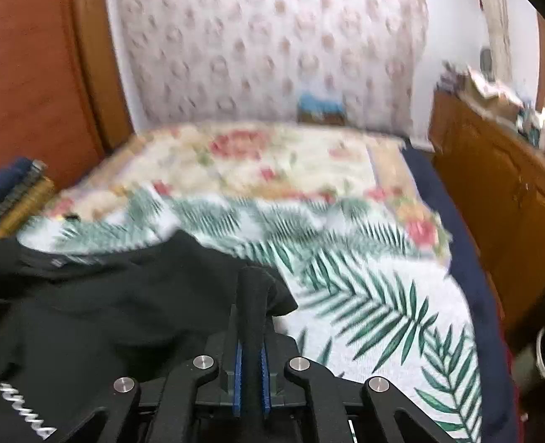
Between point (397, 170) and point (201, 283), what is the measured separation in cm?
93.3

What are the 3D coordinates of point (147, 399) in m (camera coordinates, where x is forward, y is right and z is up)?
(0.056, -0.036, -0.052)

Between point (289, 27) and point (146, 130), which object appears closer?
point (289, 27)

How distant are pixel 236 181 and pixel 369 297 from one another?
0.702 meters

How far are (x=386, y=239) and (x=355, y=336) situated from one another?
362 millimetres

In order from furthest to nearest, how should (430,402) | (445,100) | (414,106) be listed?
(414,106) > (445,100) > (430,402)

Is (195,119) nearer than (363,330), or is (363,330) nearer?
(363,330)

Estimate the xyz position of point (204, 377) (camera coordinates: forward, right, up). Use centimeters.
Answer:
(6.6, -2.0, -4.7)

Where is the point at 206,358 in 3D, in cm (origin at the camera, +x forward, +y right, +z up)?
(7.4, -2.1, -4.4)

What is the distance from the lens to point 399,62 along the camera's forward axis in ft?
4.573

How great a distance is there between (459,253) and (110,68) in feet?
7.590

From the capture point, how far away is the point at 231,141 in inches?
43.46

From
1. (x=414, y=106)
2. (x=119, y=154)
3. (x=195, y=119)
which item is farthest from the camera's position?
(x=195, y=119)

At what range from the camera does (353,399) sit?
0.207ft

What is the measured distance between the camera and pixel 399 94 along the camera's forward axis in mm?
1546

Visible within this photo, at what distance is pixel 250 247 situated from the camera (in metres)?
0.218

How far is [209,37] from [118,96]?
0.848 metres

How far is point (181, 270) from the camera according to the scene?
180mm

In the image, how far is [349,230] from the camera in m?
0.502

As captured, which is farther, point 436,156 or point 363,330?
point 436,156

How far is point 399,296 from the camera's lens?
171mm

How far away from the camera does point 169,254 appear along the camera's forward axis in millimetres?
190

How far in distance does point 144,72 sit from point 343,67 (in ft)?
5.012
